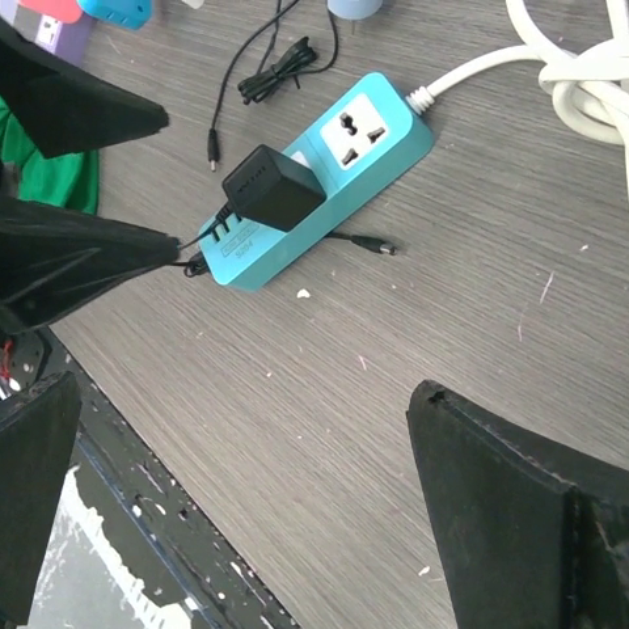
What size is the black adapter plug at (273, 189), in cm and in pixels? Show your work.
Physical size ≈ 4.2 cm
Edges: (247, 216), (299, 164)
Apparent size = √((299 - 247)² + (216 - 164)²) = 74 px
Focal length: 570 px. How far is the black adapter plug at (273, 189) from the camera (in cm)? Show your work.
Depth = focal length × physical size / apparent size = 570 × 4.2 / 74 = 32.4 cm
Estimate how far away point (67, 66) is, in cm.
28.5
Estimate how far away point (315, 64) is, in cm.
38.9
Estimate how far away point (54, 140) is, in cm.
31.2
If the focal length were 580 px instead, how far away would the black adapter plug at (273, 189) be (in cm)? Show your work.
Depth = focal length × physical size / apparent size = 580 × 4.2 / 74 = 32.9 cm
